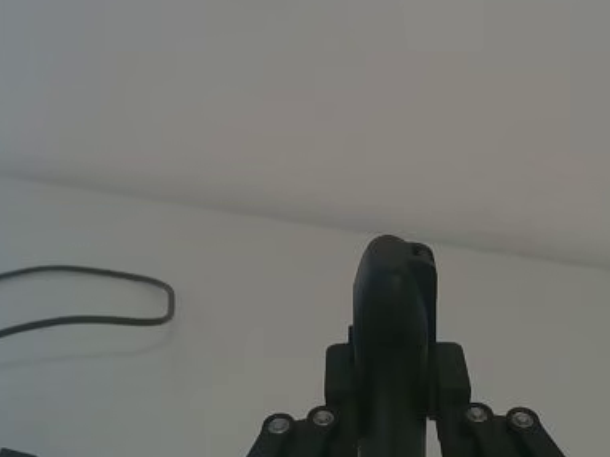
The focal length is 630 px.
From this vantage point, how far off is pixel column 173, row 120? 65.0 cm
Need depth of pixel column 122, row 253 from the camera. 57.4 cm
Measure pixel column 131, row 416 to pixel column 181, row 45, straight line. 36.6 cm
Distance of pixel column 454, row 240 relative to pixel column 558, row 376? 20.6 cm
